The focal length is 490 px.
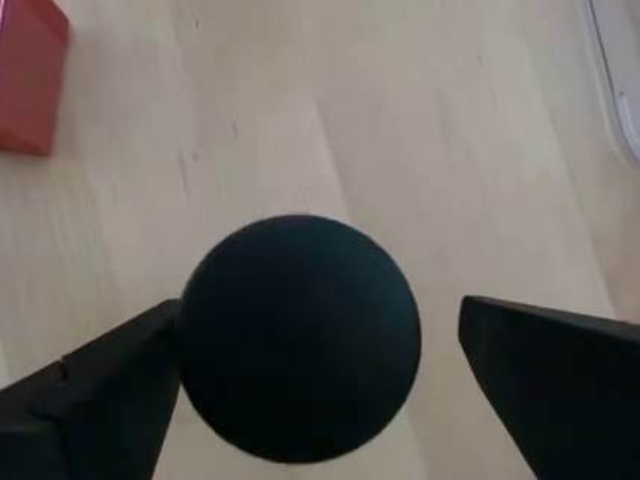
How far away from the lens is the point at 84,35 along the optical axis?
0.19m

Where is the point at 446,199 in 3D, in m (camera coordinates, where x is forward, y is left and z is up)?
(0.200, -0.051, 0.017)

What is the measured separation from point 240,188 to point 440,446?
0.13m

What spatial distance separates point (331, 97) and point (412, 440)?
139 millimetres

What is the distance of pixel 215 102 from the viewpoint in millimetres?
191

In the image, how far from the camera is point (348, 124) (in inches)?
7.75

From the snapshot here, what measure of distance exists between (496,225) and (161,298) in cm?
13.6

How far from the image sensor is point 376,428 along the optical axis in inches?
3.51

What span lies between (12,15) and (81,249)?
8.3 cm

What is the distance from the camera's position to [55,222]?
0.588 feet

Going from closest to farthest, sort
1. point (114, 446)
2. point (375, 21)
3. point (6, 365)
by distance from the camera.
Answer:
point (114, 446) → point (6, 365) → point (375, 21)

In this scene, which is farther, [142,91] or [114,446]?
[142,91]

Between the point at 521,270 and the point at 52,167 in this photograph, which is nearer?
the point at 52,167

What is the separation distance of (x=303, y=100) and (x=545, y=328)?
0.14 meters

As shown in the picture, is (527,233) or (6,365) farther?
(527,233)

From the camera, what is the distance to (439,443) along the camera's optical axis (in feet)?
0.63

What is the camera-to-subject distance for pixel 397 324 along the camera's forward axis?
0.298 ft

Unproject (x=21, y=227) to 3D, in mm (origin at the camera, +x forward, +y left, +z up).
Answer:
(178, 115, 5)

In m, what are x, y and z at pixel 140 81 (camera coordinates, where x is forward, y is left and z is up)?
(0.187, 0.071, 0.063)

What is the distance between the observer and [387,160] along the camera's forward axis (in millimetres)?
198

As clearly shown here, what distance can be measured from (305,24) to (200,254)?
0.10 metres

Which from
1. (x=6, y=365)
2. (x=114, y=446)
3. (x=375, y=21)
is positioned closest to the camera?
(x=114, y=446)

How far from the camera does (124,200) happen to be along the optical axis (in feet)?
0.60
